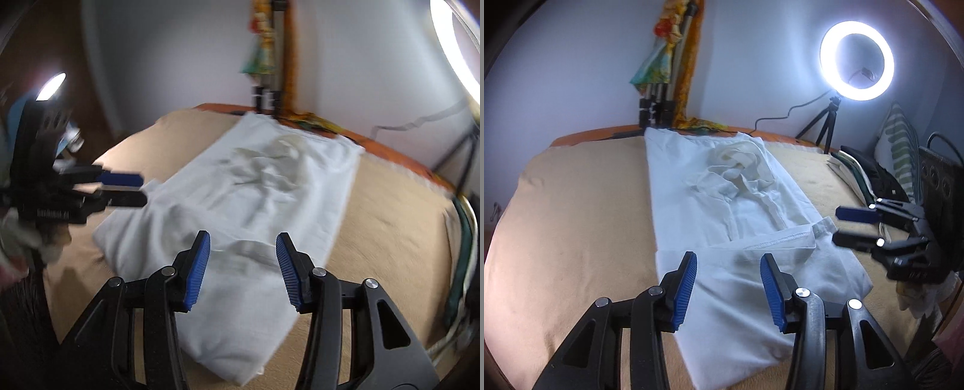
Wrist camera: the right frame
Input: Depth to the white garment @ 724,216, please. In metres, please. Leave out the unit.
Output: 0.223
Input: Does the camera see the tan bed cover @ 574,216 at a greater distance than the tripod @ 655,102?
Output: no
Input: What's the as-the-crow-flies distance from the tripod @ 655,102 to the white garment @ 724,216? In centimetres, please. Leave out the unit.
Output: 28.7
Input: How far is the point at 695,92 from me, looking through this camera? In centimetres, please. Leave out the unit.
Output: 37.2
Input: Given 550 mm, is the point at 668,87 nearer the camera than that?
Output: yes
